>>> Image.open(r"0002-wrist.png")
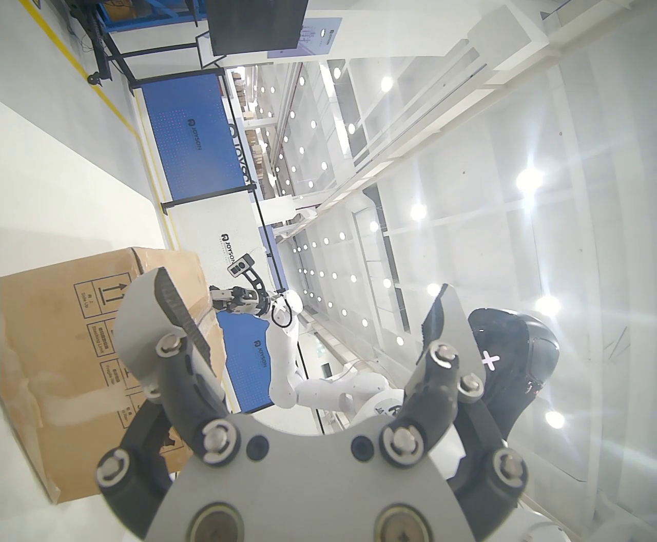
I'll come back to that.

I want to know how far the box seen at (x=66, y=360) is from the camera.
0.20 metres

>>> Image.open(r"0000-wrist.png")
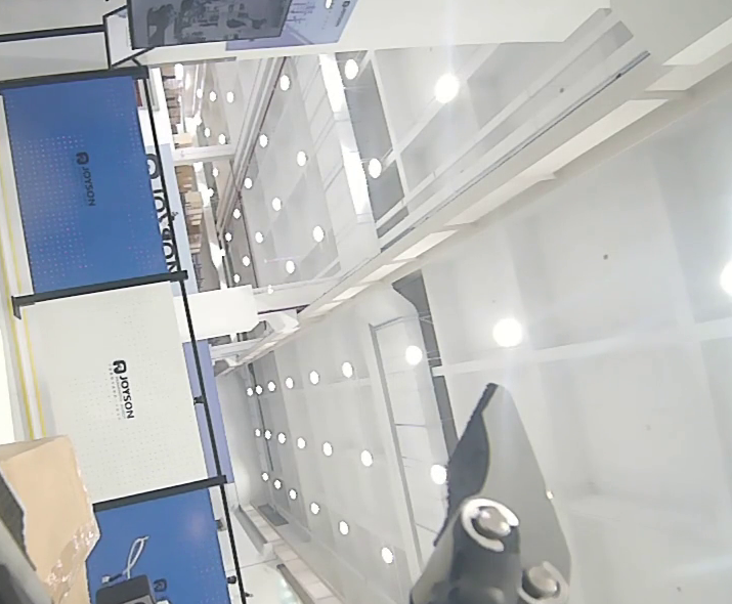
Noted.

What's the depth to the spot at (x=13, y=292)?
2.36 metres

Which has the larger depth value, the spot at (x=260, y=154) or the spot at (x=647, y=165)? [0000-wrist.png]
The spot at (x=260, y=154)

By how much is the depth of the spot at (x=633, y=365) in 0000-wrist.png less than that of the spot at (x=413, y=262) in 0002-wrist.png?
0.85 metres

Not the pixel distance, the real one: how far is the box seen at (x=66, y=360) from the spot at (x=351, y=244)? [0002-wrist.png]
6.77 metres

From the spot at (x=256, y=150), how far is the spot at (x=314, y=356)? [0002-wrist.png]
6.01 metres

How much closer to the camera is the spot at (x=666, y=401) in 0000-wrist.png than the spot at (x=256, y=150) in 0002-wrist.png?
2.69 metres

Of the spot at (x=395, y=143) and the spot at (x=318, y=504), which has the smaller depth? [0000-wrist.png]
The spot at (x=395, y=143)

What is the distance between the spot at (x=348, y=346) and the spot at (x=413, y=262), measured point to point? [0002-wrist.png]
3.60 metres

